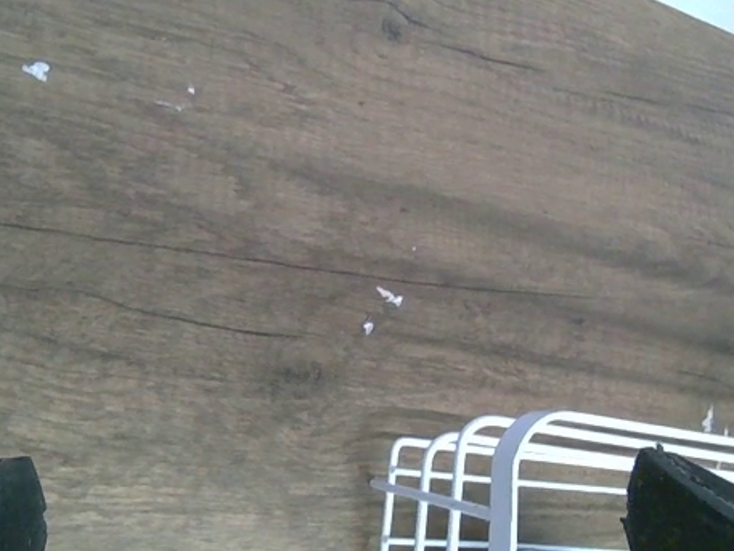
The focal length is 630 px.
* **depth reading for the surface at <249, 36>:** 29.7 cm
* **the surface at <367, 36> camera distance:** 32.9 cm
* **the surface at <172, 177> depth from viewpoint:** 26.9 cm
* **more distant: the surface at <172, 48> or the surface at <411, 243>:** the surface at <411, 243>
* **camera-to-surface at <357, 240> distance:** 30.6 cm
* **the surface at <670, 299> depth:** 40.2 cm
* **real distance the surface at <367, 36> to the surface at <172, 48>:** 10.4 cm
